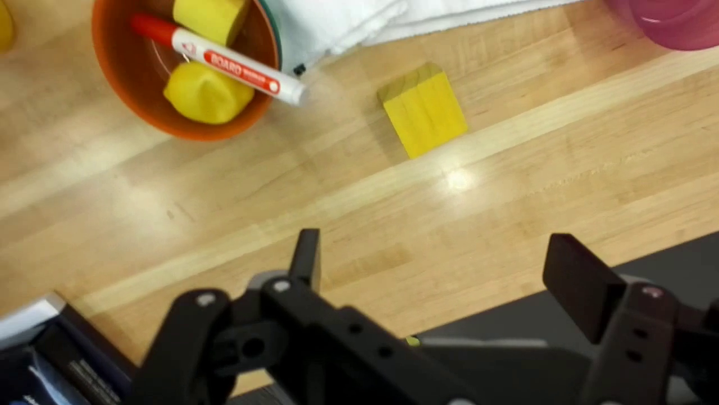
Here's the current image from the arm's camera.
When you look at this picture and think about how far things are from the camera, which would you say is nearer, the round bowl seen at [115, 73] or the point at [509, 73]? Going with the round bowl seen at [115, 73].
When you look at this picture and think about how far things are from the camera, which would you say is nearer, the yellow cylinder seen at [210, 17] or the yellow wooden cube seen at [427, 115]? Going with the yellow cylinder.
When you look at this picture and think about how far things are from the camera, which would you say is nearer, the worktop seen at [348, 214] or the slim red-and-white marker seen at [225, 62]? Going with the slim red-and-white marker.
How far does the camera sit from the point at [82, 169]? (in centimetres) Looks like 37.0cm.
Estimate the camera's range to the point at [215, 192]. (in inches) It's 15.2in away.
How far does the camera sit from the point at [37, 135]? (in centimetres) About 35.6cm.
